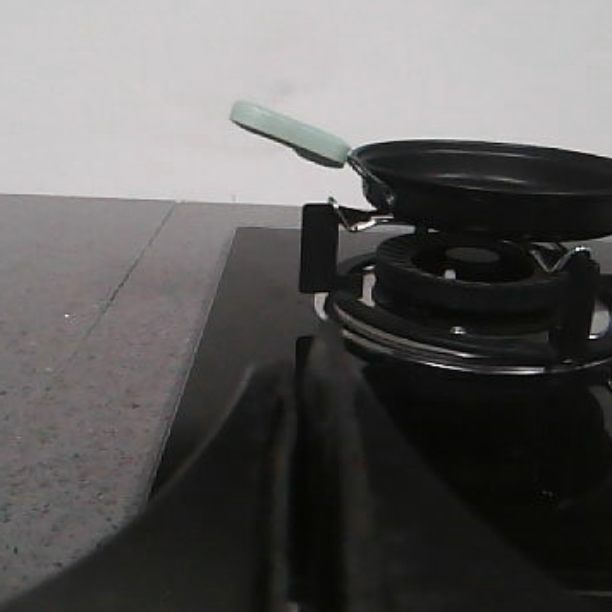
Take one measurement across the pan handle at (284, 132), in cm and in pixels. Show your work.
Physical size ~ 6.2 cm
Edges: (230, 111), (348, 158)
Apparent size = sqrt((348 - 230)**2 + (158 - 111)**2) = 127 px
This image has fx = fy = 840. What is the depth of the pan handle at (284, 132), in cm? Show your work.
Depth = focal length * physical size / apparent size = 840 * 6.2 / 127 = 41.0 cm
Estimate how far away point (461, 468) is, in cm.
32.2
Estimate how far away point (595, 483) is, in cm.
31.6
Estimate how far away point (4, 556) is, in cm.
26.8
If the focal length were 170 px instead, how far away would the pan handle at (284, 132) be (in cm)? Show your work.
Depth = focal length * physical size / apparent size = 170 * 6.2 / 127 = 8.3 cm
